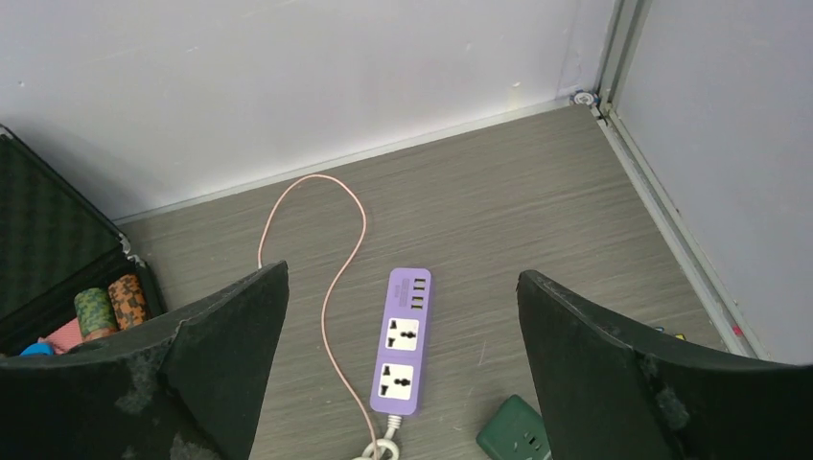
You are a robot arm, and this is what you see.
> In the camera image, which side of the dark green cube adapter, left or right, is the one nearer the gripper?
left
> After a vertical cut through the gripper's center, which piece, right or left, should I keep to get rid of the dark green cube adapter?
left
